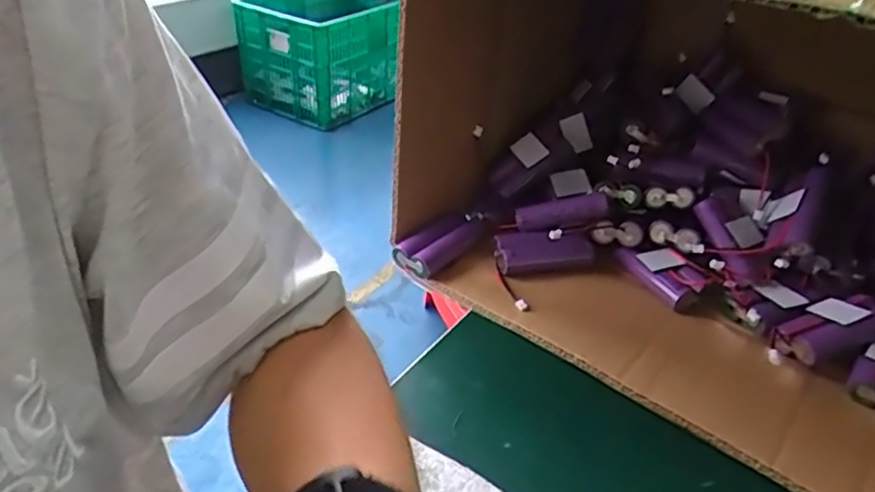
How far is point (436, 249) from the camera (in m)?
0.45
